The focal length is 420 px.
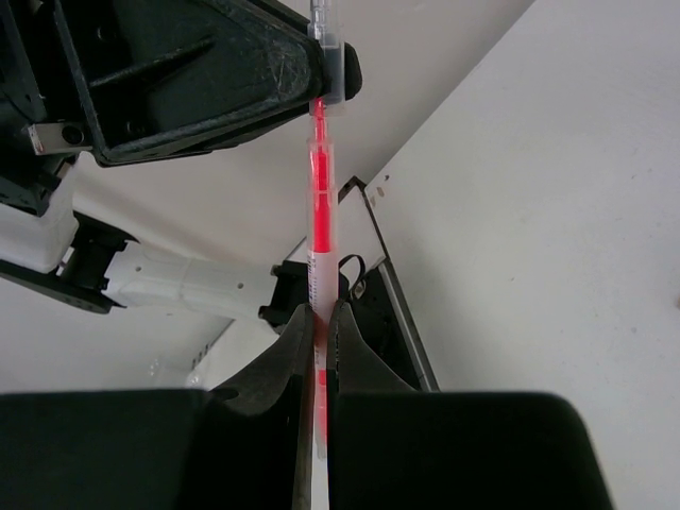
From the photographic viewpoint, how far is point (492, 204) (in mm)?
447

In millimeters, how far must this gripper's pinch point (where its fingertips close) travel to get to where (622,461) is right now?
243

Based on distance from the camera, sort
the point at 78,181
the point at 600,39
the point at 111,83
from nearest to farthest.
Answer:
the point at 111,83 < the point at 600,39 < the point at 78,181

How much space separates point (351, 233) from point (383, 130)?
0.174 metres

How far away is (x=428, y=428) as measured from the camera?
32 mm

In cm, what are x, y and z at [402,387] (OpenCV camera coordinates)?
(1.1, 2.4, 7.8)

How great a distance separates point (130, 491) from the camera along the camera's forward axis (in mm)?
29

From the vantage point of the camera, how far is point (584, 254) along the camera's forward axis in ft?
1.121

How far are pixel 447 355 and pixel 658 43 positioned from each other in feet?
1.116

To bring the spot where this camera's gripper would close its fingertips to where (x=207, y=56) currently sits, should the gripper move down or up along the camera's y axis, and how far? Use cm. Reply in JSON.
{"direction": "up", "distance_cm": 7.6}

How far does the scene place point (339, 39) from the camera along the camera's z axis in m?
0.105

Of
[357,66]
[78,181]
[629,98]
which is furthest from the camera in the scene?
[78,181]

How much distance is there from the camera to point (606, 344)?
0.986 ft

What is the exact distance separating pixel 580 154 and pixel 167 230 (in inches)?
25.06

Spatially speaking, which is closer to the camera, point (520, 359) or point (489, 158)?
point (520, 359)

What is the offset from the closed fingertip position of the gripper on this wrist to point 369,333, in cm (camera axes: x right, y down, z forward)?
(3.5, 6.2, 30.6)

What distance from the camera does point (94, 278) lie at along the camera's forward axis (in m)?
0.445

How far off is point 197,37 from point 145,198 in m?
0.642

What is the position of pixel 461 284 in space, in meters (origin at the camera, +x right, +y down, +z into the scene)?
(0.124, 0.027, 0.435)

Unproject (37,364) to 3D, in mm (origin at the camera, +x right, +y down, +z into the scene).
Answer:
(-642, 226, 876)

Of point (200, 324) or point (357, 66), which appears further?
point (200, 324)

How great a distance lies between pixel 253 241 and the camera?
2.544 feet

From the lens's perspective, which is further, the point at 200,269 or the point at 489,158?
the point at 489,158

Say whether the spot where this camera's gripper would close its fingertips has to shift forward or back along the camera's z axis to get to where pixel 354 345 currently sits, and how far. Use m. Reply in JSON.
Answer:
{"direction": "back", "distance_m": 0.047}

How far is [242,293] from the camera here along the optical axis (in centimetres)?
42.1

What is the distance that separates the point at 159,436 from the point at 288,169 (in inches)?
26.83

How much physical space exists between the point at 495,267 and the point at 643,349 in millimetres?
149
